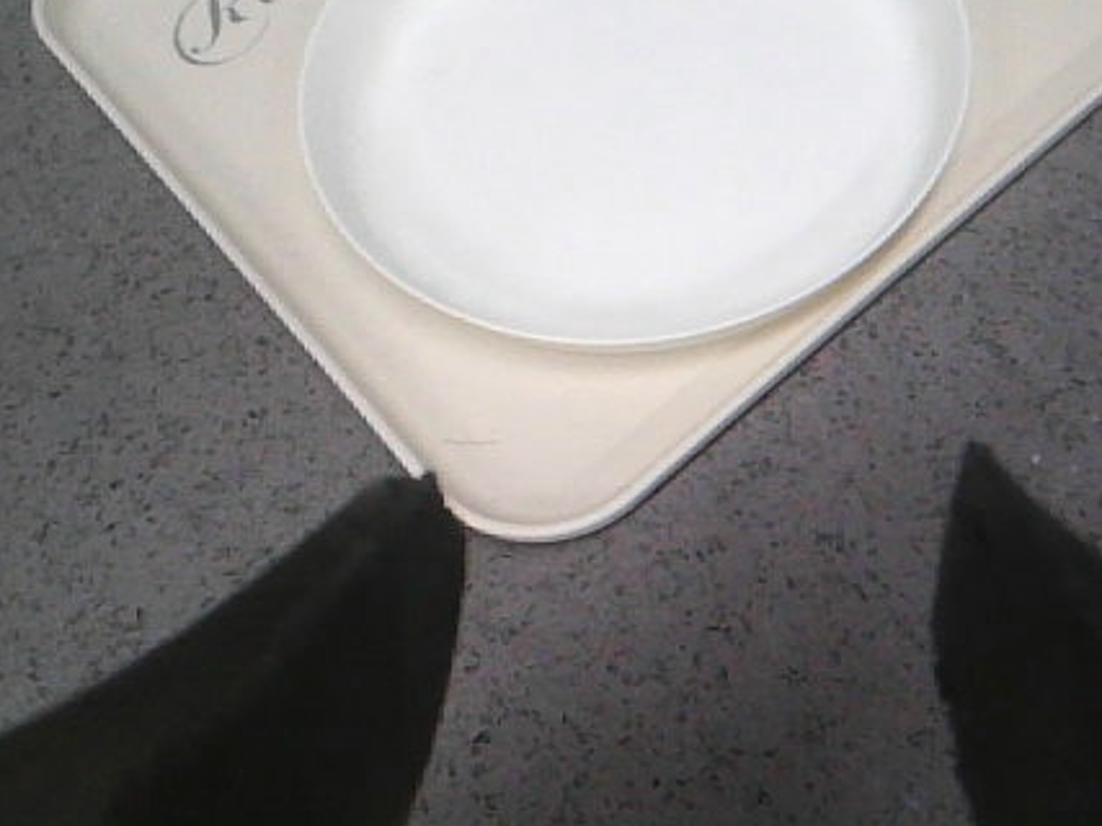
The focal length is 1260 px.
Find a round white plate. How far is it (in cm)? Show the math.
Position in the image: (636, 83)
Edges: (303, 87), (966, 87)
Apparent span = 966 - 303 = 663 px
True span ≈ 18.1 cm
Depth = focal length * true span / apparent span = 1260 * 18.1 / 663 = 34.4 cm
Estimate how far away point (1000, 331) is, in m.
0.317
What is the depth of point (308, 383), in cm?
32.5
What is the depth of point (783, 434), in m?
0.307
